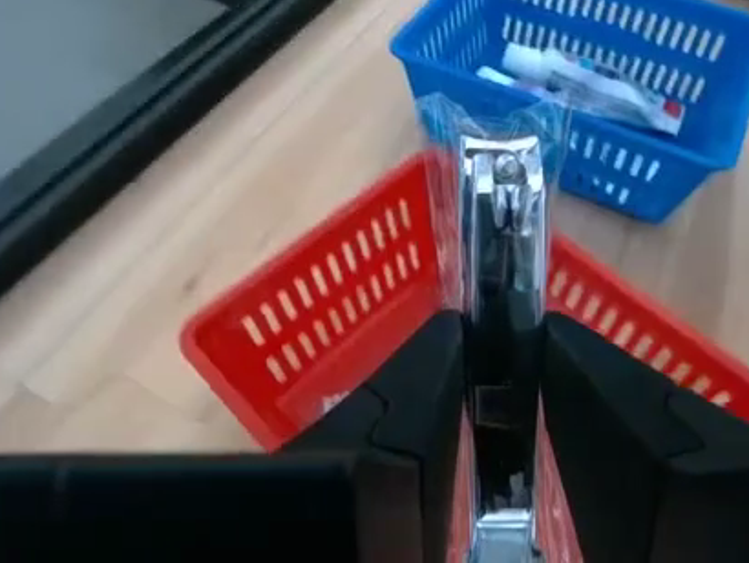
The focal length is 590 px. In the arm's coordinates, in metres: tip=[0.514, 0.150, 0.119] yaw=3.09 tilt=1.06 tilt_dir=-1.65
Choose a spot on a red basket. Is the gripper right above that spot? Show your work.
Red basket: at (316, 298)
Spot straight below the gripper: (503, 343)
Error right in the picture ≈ -0.052 m
Error up in the picture ≈ 0.060 m
Picture right, in the arm's axes = (cos(yaw), sin(yaw)) = (cos(3.09), sin(3.09)) = (-0.999, 0.052)
Picture up, in the arm's axes = (-sin(yaw), cos(yaw)) = (-0.052, -0.999)
Move = error right · picture right + error up · picture up = -0.052 · (-0.999, 0.052) + 0.060 · (-0.052, -0.999) = (0.049, -0.063) m
New position = tip + move = (0.514, 0.150) + (0.049, -0.063) = (0.563, 0.087) m
Distance to move = √(0.049² + (-0.063)²) = 0.080 m
Lined up (within 0.02 m)? 0.080 ≥ 0.02, so no
